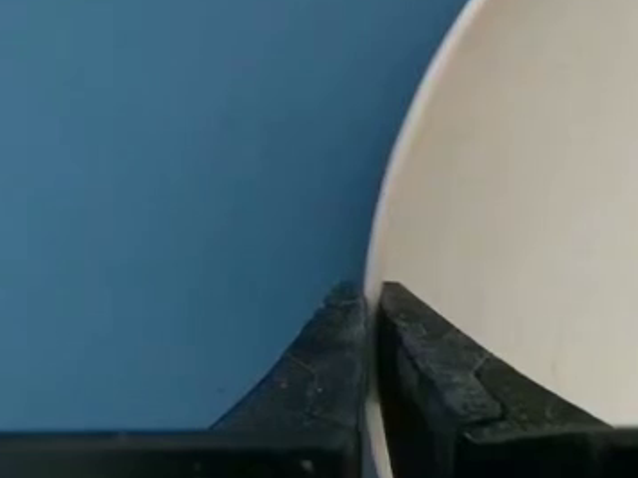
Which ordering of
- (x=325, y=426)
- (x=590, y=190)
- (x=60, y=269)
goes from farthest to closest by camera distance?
(x=590, y=190) → (x=60, y=269) → (x=325, y=426)

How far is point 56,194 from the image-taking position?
0.104m

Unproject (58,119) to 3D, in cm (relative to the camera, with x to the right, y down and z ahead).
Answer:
(-4.7, -2.2, 10.3)

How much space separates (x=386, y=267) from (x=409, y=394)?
0.036m

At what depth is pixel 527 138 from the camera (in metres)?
0.121

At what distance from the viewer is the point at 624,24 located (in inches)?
4.79

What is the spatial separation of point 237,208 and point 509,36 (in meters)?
0.064

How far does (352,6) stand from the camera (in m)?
0.113

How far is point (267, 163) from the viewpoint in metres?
0.113

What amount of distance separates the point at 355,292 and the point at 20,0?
0.254 ft

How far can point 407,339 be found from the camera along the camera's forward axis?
0.081m

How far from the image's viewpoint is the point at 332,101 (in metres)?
0.114

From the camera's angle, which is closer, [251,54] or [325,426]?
[325,426]

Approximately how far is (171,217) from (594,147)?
0.300 feet

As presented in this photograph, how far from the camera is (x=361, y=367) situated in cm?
7.3

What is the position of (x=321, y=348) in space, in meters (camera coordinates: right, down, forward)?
(0.000, 0.014, 0.078)

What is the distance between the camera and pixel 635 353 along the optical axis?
13.9 centimetres

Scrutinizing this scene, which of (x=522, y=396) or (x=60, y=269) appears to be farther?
(x=60, y=269)

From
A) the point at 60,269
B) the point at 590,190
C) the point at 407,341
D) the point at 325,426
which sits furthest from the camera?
the point at 590,190

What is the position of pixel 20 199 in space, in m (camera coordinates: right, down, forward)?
(-0.053, -0.007, 0.103)

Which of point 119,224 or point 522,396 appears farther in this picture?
point 119,224
